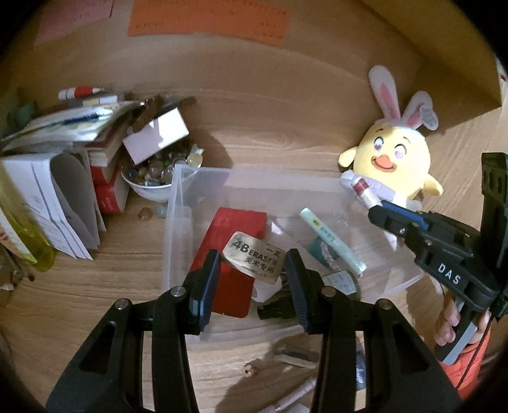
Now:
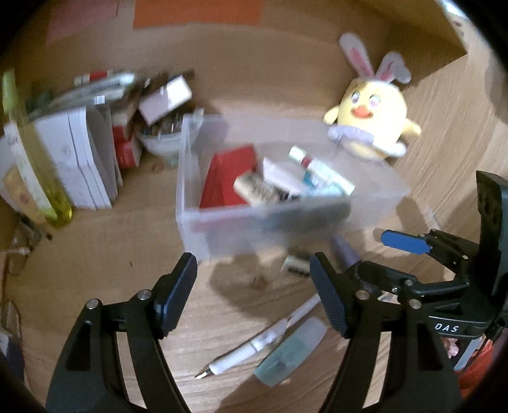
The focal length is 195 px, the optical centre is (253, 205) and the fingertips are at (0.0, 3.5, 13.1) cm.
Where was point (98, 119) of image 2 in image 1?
[71, 164]
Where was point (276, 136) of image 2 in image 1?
[285, 194]
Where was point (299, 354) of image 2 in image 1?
out of view
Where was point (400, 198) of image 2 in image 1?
[412, 281]
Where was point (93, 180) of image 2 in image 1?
[69, 233]
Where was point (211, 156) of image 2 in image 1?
[206, 210]
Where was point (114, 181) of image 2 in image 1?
[95, 228]
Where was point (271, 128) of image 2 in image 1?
[281, 186]
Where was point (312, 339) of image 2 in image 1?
out of view
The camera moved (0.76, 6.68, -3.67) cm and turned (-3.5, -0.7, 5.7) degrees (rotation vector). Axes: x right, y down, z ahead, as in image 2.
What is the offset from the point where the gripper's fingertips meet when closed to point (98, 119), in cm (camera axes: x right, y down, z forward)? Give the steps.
In image 1: (71, 164)
Lens distortion: too large to triangulate
Estimated depth ≈ 14.7 cm
Right of the camera ≈ -16.9 cm
Down from the camera ≈ -9.3 cm
From the fingertips = (right, down, depth) − fingertips = (-16.9, -9.3, 14.7) − (0.0, 3.5, 13.1) = (-16.9, -12.8, 1.6) cm
Between the fingers? no
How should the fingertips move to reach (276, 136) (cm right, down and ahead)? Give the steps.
In image 1: (285, 194)
Lens distortion: small
Corrected for the turn = (285, 194) rotated by (3.5, 0.7, -5.7) degrees = (286, 179)
Shift in y = 179 − 136 = 43 px
Pixels from centre = 179 − 205 = -26 px
Depth = (focal length × move down − pixels from centre × move ahead) ÷ shift = (195 × 6.68 − (-26) × (-3.67)) ÷ 43 = (1302.6 − 95.42) ÷ 43 = 1207.18 ÷ 43 = 28.1 cm
Right of the camera ≈ 3.5 cm
Down from the camera ≈ -10.4 cm
From the fingertips = (right, down, depth) − fingertips = (3.5, -10.4, 28.1) − (0.0, 3.5, 13.1) = (3.5, -13.9, 15.0) cm
Between the fingers? no
